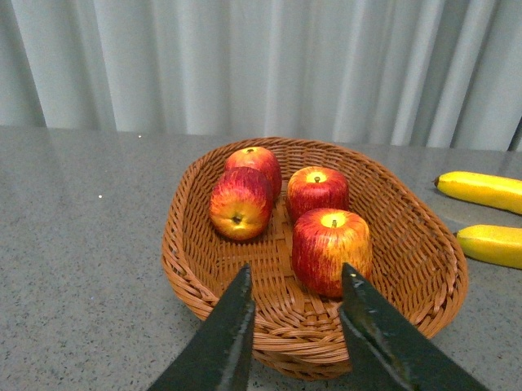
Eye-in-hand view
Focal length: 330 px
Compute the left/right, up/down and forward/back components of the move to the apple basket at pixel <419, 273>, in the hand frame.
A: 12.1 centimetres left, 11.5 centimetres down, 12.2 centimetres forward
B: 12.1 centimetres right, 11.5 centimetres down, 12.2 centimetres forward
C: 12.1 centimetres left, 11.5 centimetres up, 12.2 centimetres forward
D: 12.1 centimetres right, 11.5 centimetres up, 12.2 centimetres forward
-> B
